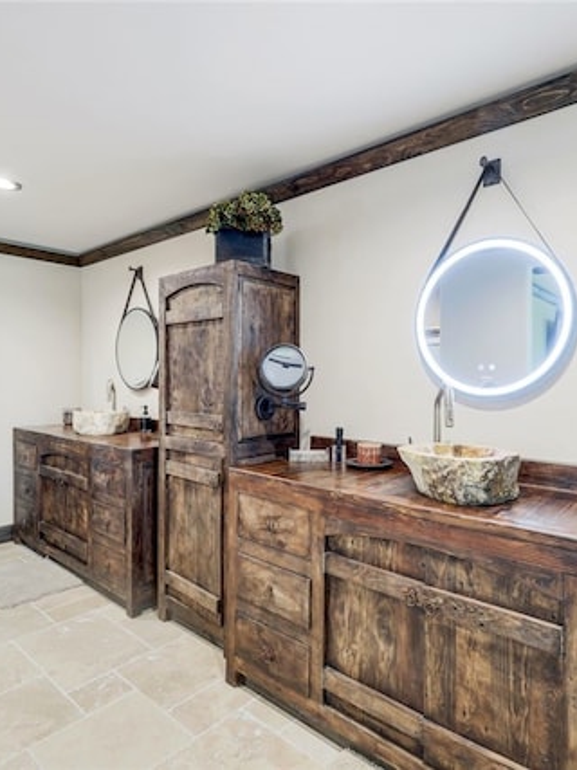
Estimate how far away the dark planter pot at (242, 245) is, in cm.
262.7
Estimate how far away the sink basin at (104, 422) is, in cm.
368.0
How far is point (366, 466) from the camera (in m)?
2.29
